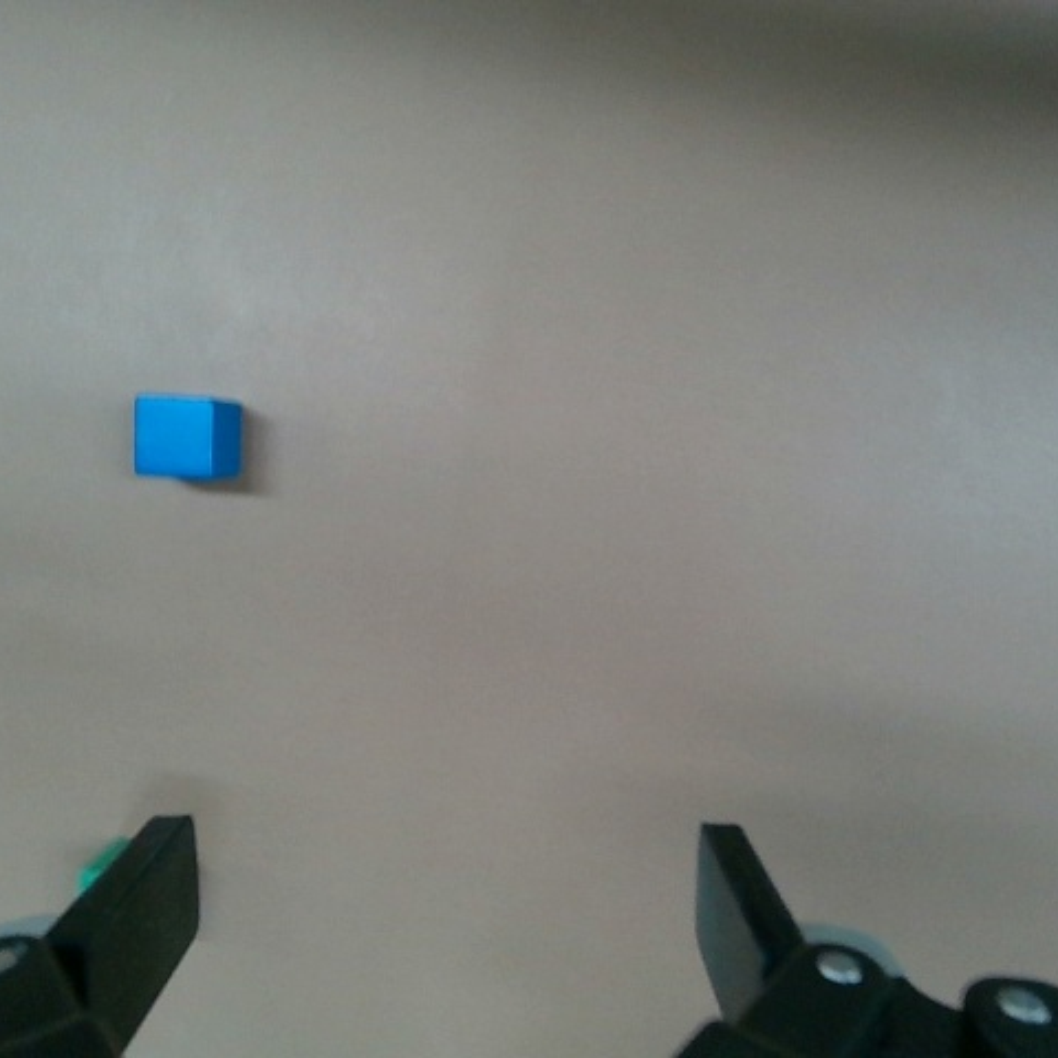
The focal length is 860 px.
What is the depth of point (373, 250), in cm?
55.3
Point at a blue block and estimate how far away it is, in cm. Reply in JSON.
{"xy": [186, 435], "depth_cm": 52.6}
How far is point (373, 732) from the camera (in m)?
0.583
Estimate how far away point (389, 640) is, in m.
0.576
